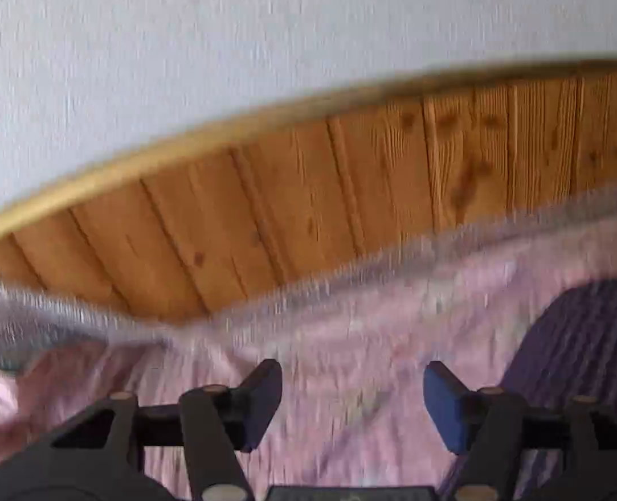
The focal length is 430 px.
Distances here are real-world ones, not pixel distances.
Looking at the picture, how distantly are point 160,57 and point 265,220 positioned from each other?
181 mm

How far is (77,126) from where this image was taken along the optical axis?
1.096ft

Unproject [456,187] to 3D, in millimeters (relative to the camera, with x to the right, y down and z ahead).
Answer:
(144, -63, 394)

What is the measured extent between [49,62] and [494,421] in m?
0.402

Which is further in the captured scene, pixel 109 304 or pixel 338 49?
pixel 109 304

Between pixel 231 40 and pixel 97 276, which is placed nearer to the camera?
pixel 231 40

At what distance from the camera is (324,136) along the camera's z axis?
35.8 centimetres

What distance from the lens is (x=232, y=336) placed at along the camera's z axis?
0.413 meters

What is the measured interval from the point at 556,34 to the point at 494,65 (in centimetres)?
7.6

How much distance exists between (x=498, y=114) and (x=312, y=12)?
191 millimetres

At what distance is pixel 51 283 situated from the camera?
1.375 feet

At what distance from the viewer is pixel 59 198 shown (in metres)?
0.367

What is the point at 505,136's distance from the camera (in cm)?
36.4

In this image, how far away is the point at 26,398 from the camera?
1.179 ft

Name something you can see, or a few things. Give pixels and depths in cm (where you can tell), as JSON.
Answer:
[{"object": "wooden panelling", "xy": [350, 193], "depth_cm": 39.2}, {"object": "white wall", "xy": [293, 0], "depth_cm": 29.2}, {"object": "pink sheet", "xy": [378, 330]}]

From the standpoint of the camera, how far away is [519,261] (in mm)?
392

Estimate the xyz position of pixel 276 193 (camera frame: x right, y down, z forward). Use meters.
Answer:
(-0.030, -0.052, 0.388)
